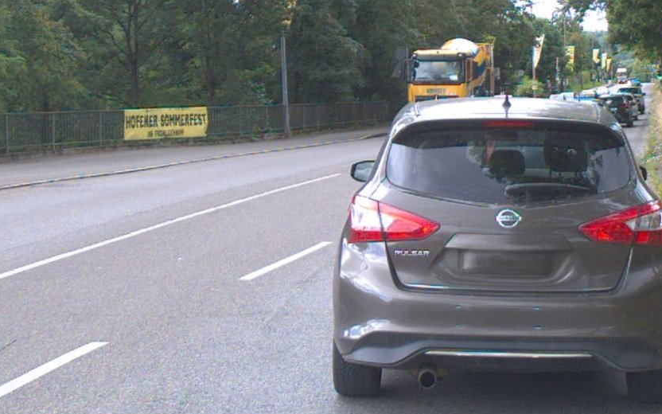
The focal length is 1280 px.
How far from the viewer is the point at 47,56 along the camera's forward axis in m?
37.8

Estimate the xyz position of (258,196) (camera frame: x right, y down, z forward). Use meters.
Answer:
(-1.13, -0.17, 20.25)

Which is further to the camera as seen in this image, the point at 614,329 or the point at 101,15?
the point at 101,15

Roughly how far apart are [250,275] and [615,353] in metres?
5.83

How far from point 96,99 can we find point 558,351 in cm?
4300

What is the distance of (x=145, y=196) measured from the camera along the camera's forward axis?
20.2 metres

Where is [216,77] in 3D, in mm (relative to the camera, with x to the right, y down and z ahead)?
(-4149, -4449, 46719)

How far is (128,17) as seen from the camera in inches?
2061

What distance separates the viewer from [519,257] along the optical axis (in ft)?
19.7

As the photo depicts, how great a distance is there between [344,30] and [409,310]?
1923 inches

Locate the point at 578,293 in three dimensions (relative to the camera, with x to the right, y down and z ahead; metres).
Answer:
(1.16, 0.39, 6.00)

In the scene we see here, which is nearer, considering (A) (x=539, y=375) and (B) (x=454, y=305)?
(B) (x=454, y=305)

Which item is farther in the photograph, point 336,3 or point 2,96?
point 336,3

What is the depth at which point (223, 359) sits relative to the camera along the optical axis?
777 centimetres

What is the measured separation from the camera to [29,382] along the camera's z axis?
7188 mm

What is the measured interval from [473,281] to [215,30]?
4064cm

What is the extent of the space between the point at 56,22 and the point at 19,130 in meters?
5.10

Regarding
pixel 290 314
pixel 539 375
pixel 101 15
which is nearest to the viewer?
pixel 539 375

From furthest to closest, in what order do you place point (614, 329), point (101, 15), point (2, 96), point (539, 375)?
point (101, 15)
point (2, 96)
point (539, 375)
point (614, 329)

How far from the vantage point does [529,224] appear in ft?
19.6

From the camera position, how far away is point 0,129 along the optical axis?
3394 centimetres

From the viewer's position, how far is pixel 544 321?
5.90m

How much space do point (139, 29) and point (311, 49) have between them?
11202 millimetres
